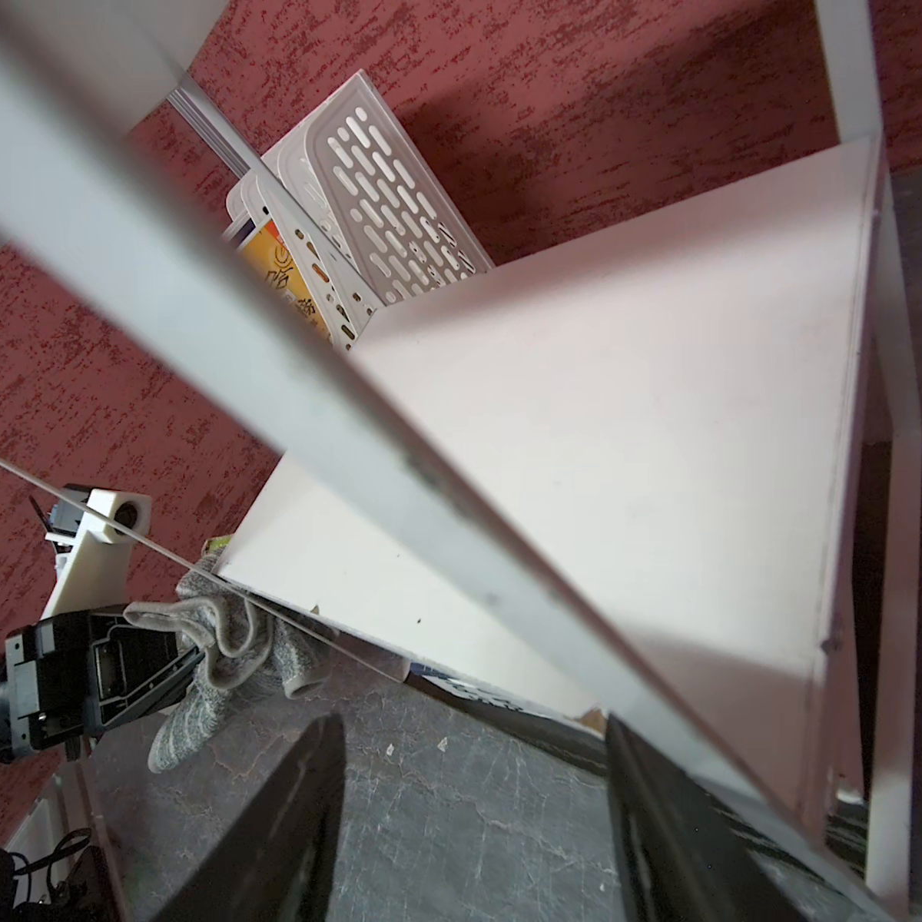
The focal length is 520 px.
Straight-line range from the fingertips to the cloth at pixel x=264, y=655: 10.2 in.
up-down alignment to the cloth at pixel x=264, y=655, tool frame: Down by 6.1 in.
